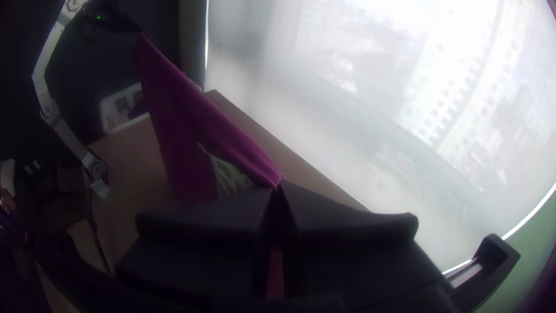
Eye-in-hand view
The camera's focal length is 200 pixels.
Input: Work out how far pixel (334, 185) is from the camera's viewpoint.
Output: Somewhere near 65.1 cm.
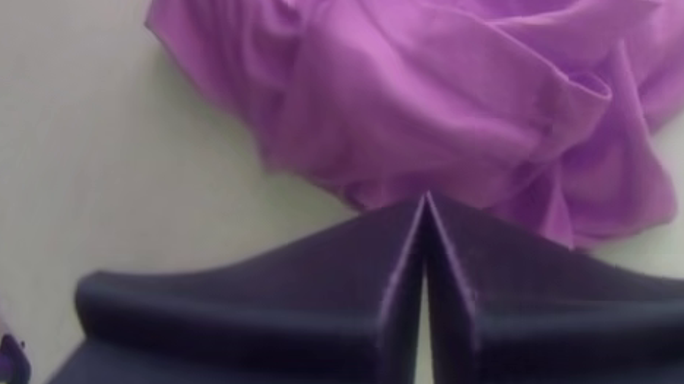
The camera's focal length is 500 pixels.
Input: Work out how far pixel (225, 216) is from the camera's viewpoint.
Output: Somewhere near 29.2 cm.
